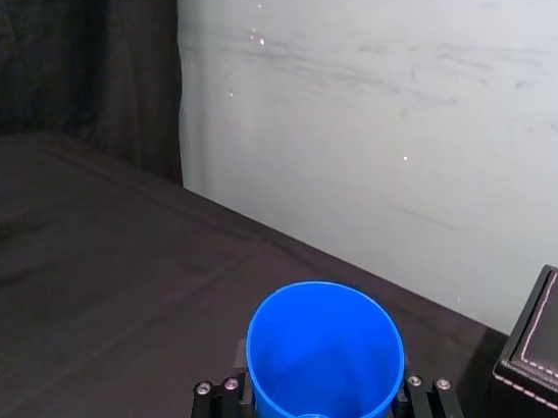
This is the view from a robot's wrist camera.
[request] Judge whether the point at column 212, row 112 lies more than 50 cm away from the camera.
(A) Yes (B) No
[reply] A
[request] Tell me the distance between the camera and the point at column 96, row 416.
(A) 27.3 cm (B) 50.4 cm
[reply] A
[request] Estimate the camera's range to the point at column 238, row 53.
(A) 23.4 cm (B) 80.1 cm (C) 148.4 cm (D) 43.3 cm
[reply] B
[request] Need the closer of the point at column 276, row 358 and the point at column 325, row 79 to the camera.
(A) the point at column 276, row 358 (B) the point at column 325, row 79
[reply] A
[request] Could you estimate how far the point at column 213, row 334 is from the camera?
(A) 18.3 cm (B) 34.5 cm (C) 9.7 cm (D) 5.2 cm
[reply] B
[request] How far away does the point at column 67, row 392 sit from the point where this was shot?
(A) 28.9 cm (B) 17.9 cm
[reply] A
